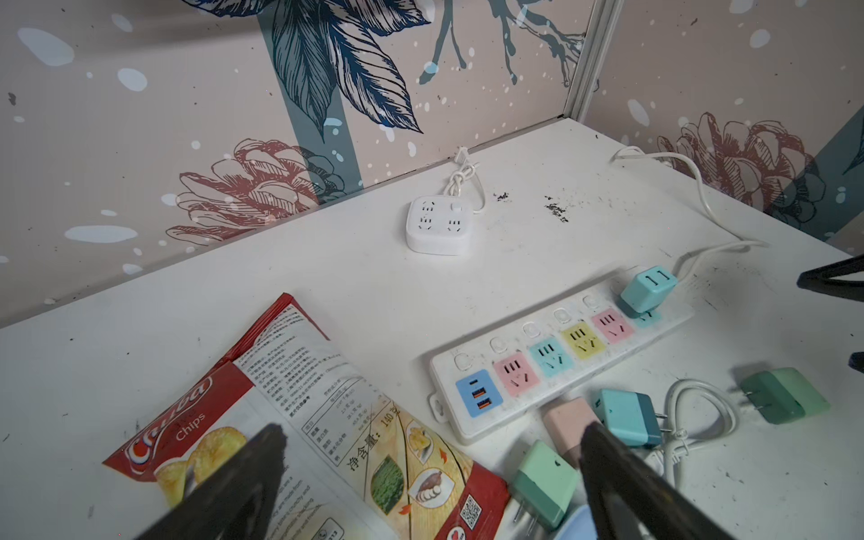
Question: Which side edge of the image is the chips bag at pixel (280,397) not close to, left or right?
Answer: Right

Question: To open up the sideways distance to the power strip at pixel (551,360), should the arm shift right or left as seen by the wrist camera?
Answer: Left

